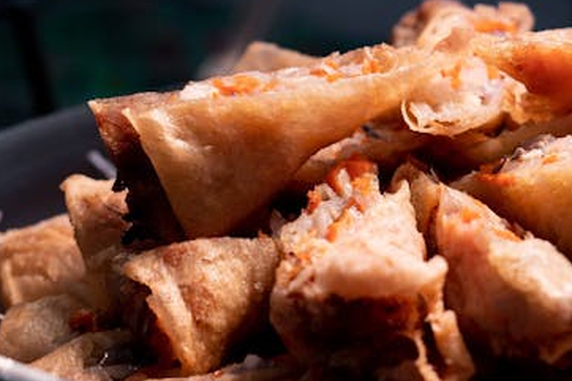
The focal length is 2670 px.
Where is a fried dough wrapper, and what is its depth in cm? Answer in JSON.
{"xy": [264, 130], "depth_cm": 78.0}
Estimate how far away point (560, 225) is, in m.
0.75
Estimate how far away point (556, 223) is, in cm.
74.8
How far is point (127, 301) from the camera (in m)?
0.77
